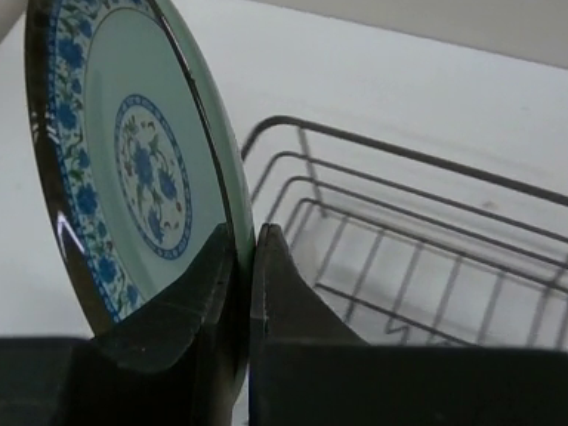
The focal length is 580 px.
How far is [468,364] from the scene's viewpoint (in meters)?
0.033

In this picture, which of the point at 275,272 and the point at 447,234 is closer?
the point at 275,272

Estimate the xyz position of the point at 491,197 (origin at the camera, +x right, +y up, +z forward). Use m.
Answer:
(0.164, 0.013, 0.464)

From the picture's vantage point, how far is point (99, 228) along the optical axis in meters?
0.226

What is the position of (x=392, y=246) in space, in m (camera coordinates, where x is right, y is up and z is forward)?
(0.085, -0.026, 0.465)

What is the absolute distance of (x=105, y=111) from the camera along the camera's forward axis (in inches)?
7.79

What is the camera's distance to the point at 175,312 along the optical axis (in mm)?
89

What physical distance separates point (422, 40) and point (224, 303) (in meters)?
0.497

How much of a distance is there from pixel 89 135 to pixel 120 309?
6.7 centimetres

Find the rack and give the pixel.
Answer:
[437,167]

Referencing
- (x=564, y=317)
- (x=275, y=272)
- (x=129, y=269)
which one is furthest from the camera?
(x=564, y=317)

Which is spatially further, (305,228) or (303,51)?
(303,51)

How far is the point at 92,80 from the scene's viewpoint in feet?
0.647

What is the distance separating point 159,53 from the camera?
158mm

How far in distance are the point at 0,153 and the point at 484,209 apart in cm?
47.7

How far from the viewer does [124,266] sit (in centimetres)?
21.9

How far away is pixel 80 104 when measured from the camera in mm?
208

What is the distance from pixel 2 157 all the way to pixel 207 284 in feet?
1.869
